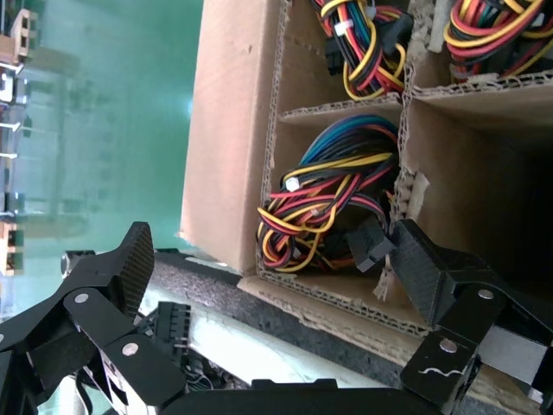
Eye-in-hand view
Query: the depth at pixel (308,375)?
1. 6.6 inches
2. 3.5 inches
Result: 1.
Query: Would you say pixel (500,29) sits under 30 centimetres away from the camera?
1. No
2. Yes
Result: 2.
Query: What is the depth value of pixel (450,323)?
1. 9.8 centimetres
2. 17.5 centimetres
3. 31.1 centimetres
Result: 1.
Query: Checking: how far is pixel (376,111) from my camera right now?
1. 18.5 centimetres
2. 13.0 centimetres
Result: 1.
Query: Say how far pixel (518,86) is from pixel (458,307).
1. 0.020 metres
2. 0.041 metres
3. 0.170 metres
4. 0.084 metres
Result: 4.
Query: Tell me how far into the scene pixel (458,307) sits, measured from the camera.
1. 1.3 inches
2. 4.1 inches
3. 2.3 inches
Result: 2.
